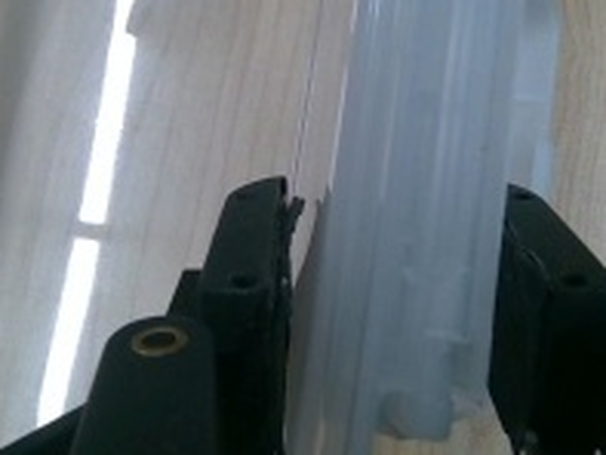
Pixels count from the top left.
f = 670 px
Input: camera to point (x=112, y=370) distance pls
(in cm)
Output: approximately 6.6 centimetres
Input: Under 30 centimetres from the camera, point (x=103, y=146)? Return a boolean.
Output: true
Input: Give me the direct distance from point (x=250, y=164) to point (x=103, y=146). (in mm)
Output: approximately 34 millimetres
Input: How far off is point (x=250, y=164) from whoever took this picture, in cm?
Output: approximately 15.6 centimetres
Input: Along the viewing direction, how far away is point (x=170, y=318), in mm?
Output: approximately 74 millimetres
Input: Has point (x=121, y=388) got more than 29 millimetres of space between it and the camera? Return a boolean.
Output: true
